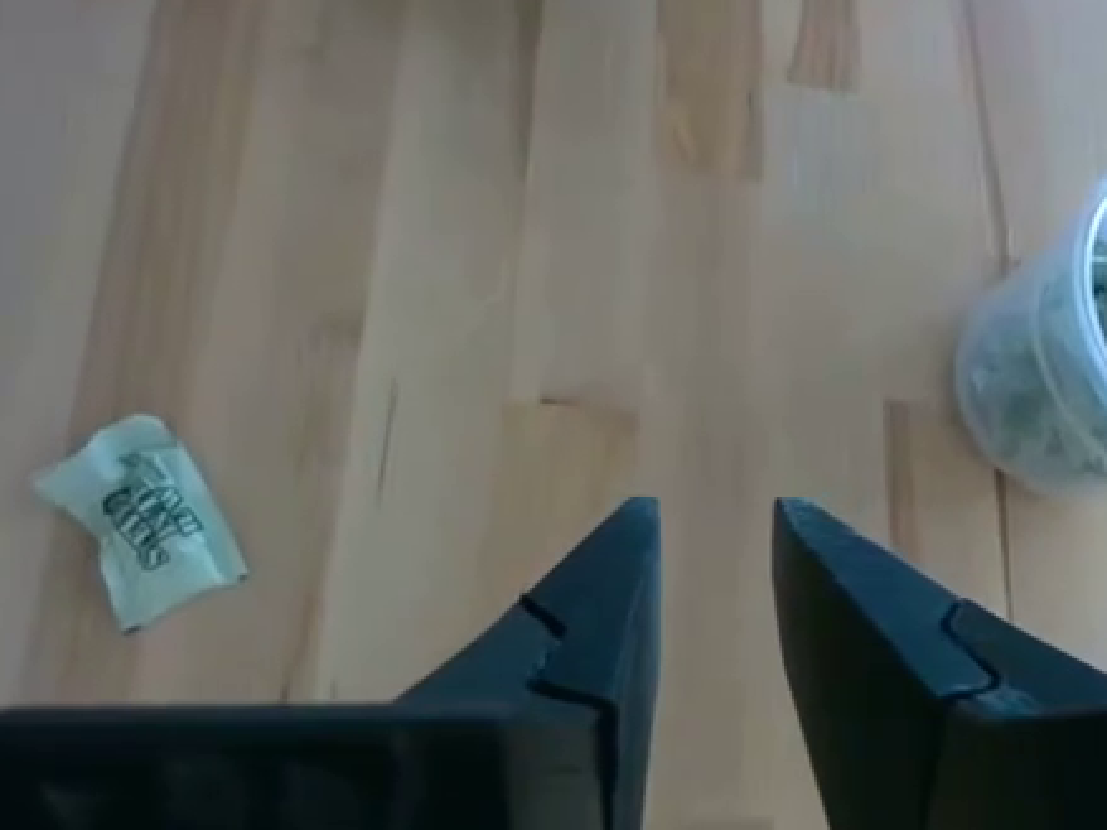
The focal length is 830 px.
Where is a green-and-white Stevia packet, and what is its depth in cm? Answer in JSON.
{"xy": [132, 490], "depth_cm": 21.9}
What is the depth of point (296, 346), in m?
0.246
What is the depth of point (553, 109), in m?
0.291
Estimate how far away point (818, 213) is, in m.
0.308
